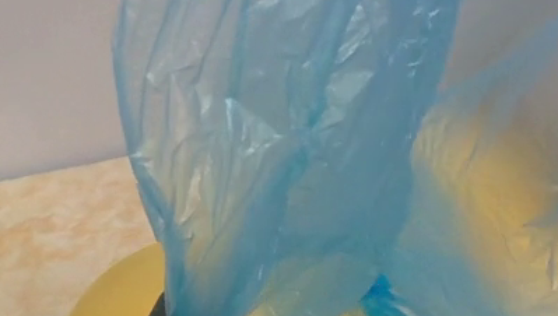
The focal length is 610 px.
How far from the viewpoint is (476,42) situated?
94.4 centimetres

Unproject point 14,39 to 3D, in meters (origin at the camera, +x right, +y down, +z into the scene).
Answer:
(-0.269, -0.121, 0.597)

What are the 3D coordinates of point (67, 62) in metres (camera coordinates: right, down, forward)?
(-0.230, -0.105, 0.645)

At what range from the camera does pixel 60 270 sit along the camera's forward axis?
0.643m

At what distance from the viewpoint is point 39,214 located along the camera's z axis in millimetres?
688

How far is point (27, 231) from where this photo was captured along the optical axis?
668mm

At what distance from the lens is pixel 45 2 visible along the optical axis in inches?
23.03

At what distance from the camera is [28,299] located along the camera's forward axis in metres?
0.608

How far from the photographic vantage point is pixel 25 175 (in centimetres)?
72.4

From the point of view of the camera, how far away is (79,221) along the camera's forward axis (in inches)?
27.28

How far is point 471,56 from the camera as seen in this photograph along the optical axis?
94.1 centimetres
